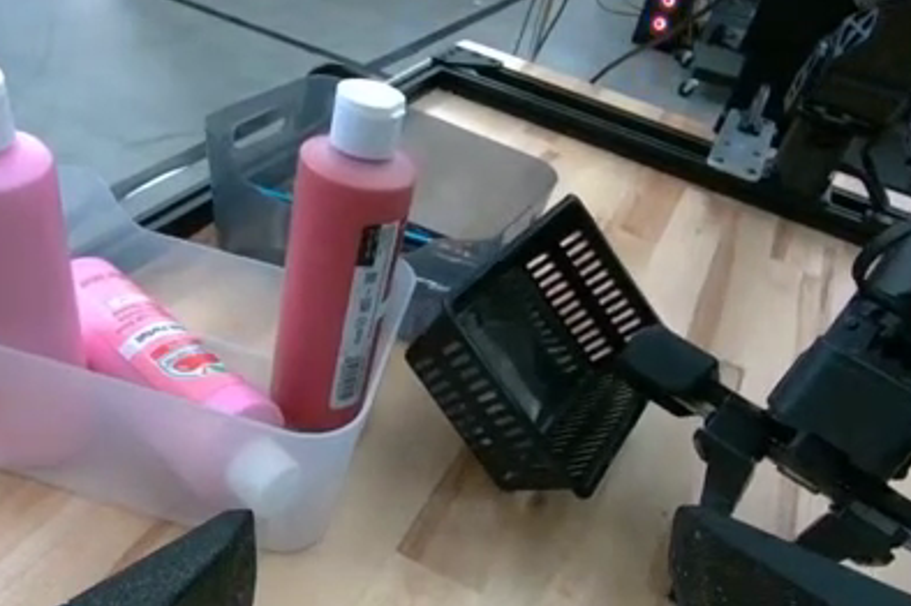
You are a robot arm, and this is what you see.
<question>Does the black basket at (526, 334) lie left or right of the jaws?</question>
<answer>Right</answer>
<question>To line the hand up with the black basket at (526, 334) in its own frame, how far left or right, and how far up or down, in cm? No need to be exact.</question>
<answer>6 cm right and 4 cm down</answer>
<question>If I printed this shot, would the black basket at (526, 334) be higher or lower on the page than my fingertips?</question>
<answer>Higher</answer>
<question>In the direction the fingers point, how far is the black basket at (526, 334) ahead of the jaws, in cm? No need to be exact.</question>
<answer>28 cm</answer>
